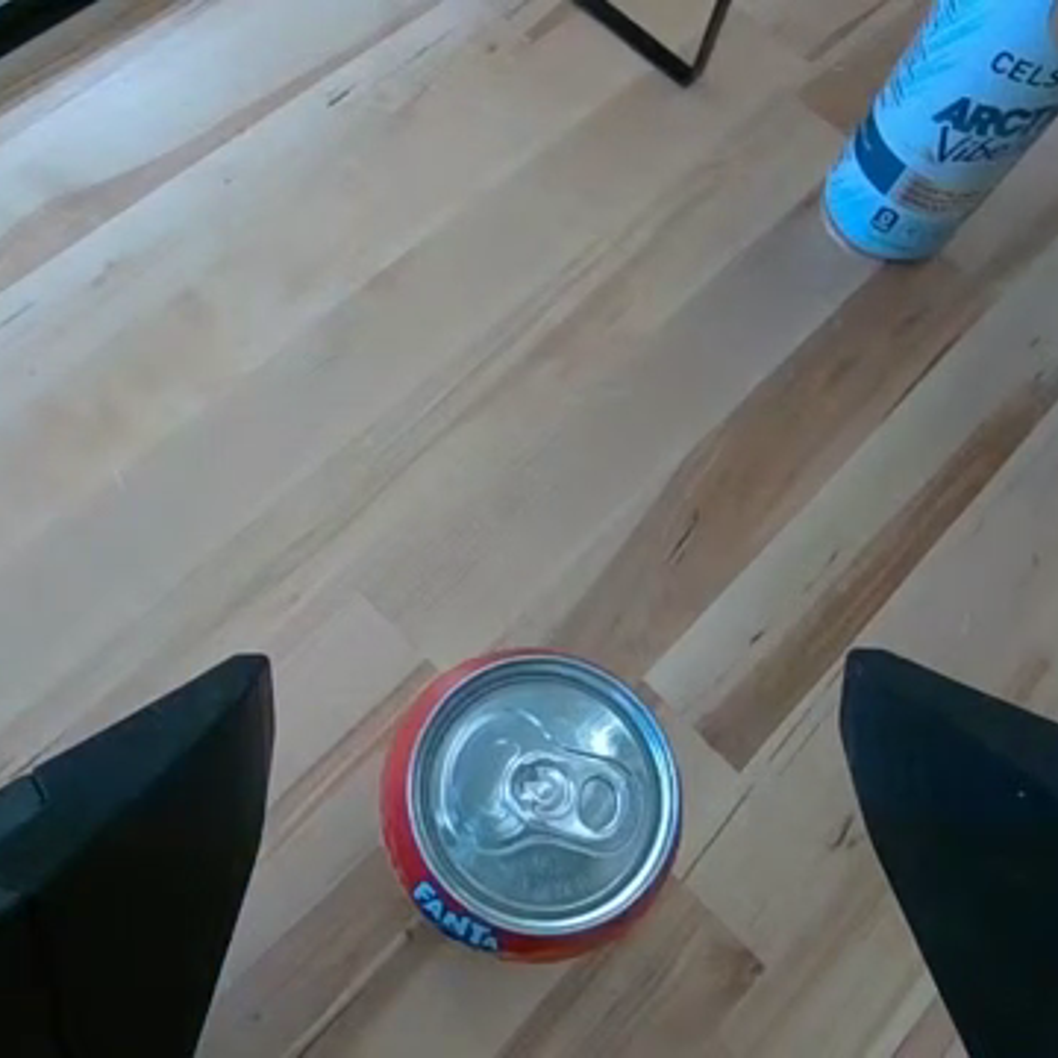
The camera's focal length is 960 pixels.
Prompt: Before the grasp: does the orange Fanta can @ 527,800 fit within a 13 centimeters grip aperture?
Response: Yes.

